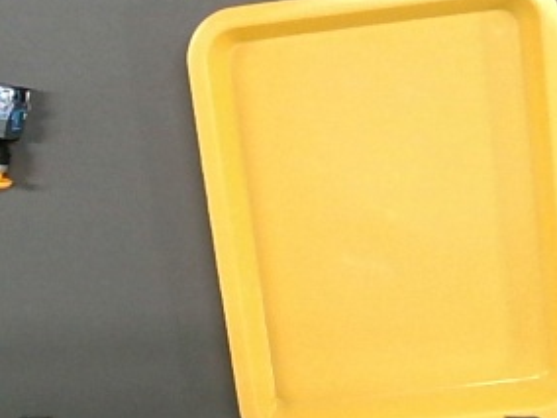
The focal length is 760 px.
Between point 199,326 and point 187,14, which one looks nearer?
point 187,14

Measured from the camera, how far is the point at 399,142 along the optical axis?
564 mm

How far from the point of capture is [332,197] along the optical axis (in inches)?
22.65

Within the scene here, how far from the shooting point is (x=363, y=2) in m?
0.525

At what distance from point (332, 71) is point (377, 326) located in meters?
0.199

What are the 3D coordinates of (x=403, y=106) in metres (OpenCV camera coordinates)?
(0.093, -0.076, 0.559)

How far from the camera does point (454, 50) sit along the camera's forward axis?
0.549 metres

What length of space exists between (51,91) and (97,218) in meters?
0.104

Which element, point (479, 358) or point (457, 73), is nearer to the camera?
point (457, 73)

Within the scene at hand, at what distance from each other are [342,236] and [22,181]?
253mm

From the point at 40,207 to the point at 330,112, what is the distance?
239 mm

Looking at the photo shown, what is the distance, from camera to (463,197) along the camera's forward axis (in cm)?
56.7

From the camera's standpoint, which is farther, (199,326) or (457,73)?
(199,326)

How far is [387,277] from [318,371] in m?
0.093

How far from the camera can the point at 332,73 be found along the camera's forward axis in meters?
0.559

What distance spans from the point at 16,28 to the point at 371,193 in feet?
0.976

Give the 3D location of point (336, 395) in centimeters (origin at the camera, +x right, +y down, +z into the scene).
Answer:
(4.6, 14.7, 60.4)

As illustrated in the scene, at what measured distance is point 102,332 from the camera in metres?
0.616

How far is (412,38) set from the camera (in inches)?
21.64

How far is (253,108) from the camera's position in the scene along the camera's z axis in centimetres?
56.8

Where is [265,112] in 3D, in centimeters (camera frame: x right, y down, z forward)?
(-0.9, -7.2, 56.8)
